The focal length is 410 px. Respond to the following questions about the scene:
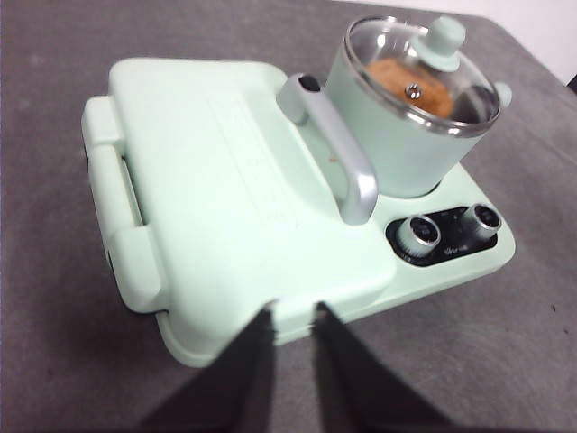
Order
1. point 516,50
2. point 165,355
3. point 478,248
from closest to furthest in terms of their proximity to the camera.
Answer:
point 165,355, point 478,248, point 516,50

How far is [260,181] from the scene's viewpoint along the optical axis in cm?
31.1

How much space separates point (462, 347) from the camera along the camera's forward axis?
0.386m

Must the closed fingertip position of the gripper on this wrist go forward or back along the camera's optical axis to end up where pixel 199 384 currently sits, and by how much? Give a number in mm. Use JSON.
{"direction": "back", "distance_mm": 54}

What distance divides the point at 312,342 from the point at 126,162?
203mm

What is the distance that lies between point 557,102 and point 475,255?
60.8cm

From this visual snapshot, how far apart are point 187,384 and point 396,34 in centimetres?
39.9

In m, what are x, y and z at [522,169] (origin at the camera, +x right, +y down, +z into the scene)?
(0.339, -0.072, 0.615)

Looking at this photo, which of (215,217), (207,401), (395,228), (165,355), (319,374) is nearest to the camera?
(207,401)

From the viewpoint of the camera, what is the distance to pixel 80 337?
28.9 centimetres

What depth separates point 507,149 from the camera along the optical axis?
2.091 feet

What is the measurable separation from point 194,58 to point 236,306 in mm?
392

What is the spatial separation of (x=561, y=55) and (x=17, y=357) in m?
1.531

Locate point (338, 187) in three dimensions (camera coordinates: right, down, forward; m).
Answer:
(0.034, -0.023, 0.318)

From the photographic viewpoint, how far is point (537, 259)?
0.498m

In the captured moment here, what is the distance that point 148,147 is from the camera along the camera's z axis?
298 millimetres

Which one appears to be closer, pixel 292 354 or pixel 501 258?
pixel 292 354

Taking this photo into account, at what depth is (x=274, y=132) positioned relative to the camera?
13.87 inches

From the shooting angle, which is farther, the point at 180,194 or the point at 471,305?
the point at 471,305

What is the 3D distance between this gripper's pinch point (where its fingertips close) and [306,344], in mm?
219

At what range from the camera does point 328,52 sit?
0.643 meters

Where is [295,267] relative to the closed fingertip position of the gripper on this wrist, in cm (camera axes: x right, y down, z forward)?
(0.0, 0.7, 14.0)

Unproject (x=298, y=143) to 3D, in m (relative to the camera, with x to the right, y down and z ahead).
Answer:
(0.003, -0.063, 0.350)

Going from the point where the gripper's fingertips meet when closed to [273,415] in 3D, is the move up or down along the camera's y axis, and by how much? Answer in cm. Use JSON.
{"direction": "down", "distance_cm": 11.6}

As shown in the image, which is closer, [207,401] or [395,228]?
[207,401]

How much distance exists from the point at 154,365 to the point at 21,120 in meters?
0.267

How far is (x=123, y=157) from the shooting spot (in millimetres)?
310
